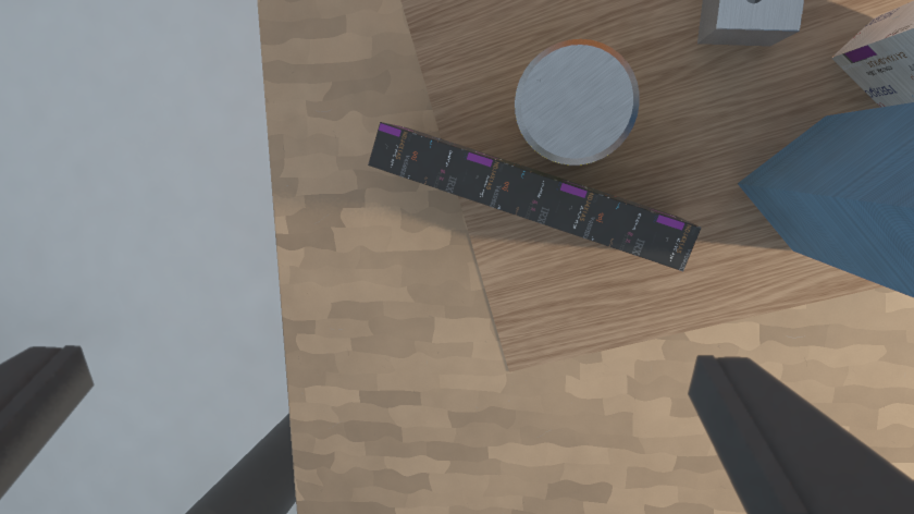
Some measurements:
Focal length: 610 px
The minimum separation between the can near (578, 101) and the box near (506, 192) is 0.011 meters.
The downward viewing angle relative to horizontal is 77°.
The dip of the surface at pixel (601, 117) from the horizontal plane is 0°.
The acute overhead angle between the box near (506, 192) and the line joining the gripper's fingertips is 17°.
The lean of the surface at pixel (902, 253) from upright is 0°.
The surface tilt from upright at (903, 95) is 0°.
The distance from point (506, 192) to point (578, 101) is 0.078 meters.
